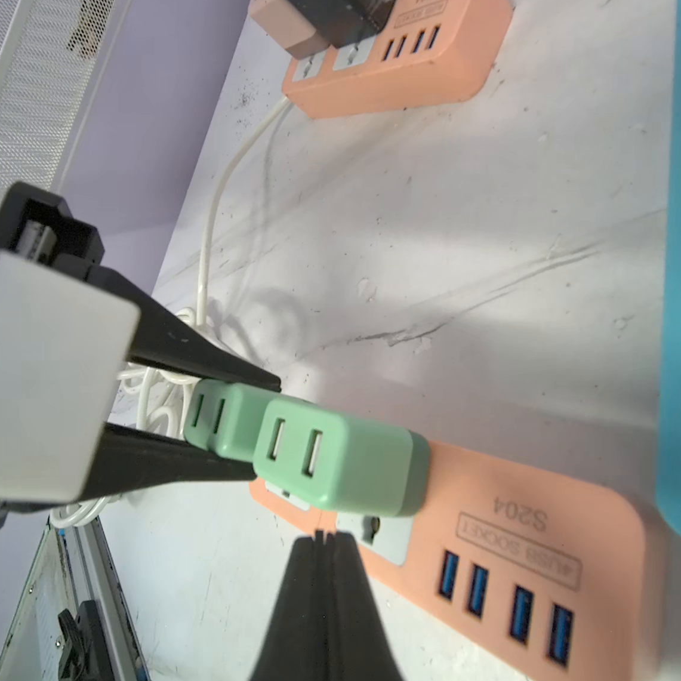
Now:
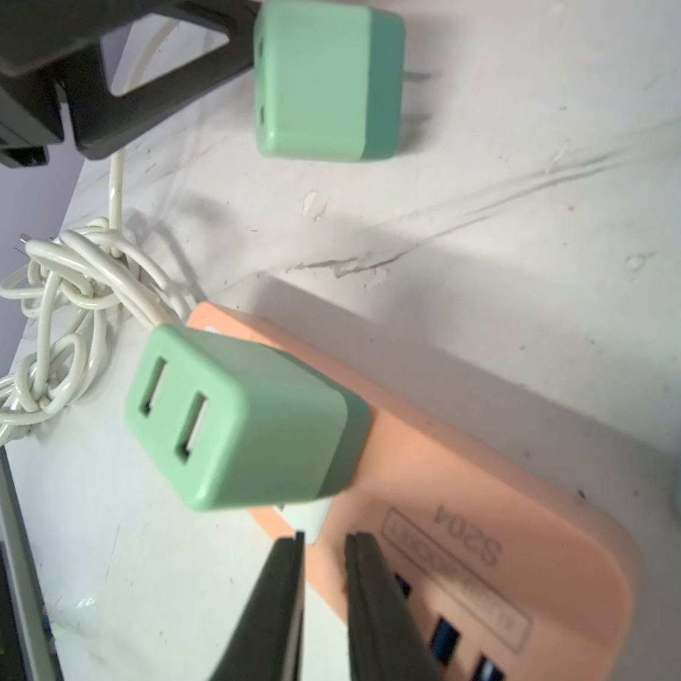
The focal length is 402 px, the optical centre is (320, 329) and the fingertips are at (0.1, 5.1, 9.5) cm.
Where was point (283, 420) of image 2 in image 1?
[372, 445]
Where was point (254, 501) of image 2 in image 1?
[359, 507]
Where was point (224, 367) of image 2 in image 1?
[327, 409]
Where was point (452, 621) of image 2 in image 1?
[525, 584]
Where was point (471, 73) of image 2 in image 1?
[483, 186]
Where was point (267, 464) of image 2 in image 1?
[365, 478]
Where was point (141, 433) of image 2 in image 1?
[271, 472]
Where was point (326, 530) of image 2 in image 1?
[413, 542]
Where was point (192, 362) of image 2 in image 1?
[305, 411]
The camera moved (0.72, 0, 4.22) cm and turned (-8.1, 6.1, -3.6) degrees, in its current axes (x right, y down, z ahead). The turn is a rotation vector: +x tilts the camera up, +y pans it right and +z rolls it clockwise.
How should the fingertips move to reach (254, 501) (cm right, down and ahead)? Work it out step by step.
Same point in image 1: (359, 507)
Lens distortion: small, but non-square pixels can throw off triangulation
Estimated depth ~ 8.4 cm
Right of the camera ~ -1.4 cm
Down from the camera ~ 3.3 cm
From the fingertips = (right, down, depth) - fingertips = (-1.4, 3.3, 8.4) - (0.1, 5.1, 9.5) = (-1.5, -1.8, -1.1) cm
Is that point where the fingertips would close? no
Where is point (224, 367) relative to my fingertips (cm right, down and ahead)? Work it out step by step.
Same point in image 1: (327, 409)
Lens distortion: small
With the camera's turn undone = (327, 409) rotated by (8.1, -6.1, 3.6) degrees = (281, 350)
Disparity in x = 281 - 224 = 57 px
Pixels from centre = 281 - 320 = -39 px
Depth = (focal length * move right - pixels from centre * move ahead) / disparity = (402 * 0.72 - (-39) * 4.22) / 57 = (289.44 - (-164.58)) / 57 = 454.02 / 57 = 8.0 cm
Right of the camera = (x - centre x) * depth / focal length = (224 - 320) * 8.0 / 402 = -1.9 cm
Down from the camera = (y - centre y) * depth / focal length = (367 - 329) * 8.0 / 402 = 0.8 cm
From the fingertips = (right, down, depth) - fingertips = (-1.9, 0.8, 8.0) - (0.1, 5.1, 9.5) = (-2.0, -4.3, -1.5) cm
Is that point where the fingertips would close? no
